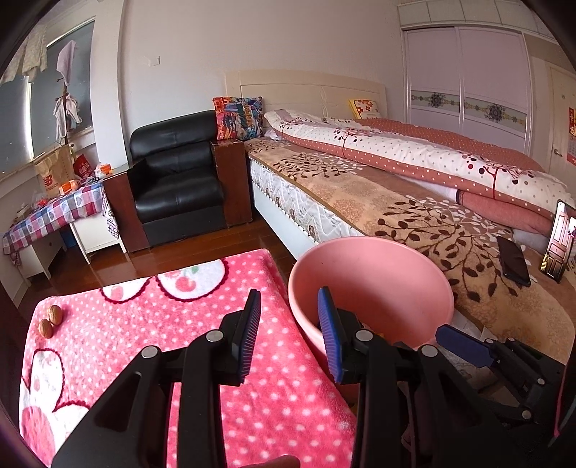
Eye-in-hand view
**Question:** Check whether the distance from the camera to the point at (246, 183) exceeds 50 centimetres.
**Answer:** Yes.

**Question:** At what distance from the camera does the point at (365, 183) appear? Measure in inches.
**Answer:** Approximately 24.3 inches.

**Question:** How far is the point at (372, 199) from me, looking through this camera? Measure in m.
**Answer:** About 0.530 metres from the camera.

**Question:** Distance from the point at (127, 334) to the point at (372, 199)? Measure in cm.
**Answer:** Roughly 58.1 centimetres in a straight line.

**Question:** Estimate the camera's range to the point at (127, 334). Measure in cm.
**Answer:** 22.6 centimetres, roughly.

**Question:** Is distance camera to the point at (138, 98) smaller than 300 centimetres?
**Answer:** Yes.

